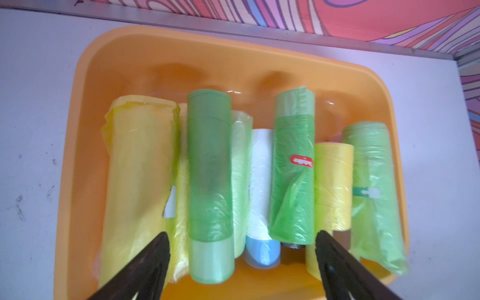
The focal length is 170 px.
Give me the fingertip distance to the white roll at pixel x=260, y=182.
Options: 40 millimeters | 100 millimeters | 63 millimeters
100 millimeters

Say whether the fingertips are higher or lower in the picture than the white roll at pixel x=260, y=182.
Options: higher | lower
lower

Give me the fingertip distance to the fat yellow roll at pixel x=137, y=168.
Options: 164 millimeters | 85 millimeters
85 millimeters

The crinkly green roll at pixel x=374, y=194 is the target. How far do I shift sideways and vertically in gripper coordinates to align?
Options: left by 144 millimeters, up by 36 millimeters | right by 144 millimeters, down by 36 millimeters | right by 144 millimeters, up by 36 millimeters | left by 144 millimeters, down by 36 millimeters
right by 144 millimeters, down by 36 millimeters

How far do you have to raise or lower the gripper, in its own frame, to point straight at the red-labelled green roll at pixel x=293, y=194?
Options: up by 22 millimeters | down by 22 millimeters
down by 22 millimeters

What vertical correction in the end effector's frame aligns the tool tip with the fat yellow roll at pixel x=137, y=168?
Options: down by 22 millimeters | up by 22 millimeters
up by 22 millimeters

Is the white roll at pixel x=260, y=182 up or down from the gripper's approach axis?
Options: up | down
down

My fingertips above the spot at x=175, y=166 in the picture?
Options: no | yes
no

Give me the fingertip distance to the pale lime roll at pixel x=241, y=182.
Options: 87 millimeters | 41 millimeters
87 millimeters

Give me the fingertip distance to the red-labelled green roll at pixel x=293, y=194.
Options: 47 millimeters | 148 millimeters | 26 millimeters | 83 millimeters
83 millimeters

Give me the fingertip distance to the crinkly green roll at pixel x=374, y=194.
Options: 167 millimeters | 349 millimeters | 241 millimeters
167 millimeters

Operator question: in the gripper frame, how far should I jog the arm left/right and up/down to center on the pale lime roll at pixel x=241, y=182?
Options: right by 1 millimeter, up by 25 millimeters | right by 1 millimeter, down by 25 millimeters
right by 1 millimeter, down by 25 millimeters

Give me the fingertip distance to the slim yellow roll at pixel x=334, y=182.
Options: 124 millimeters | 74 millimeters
124 millimeters

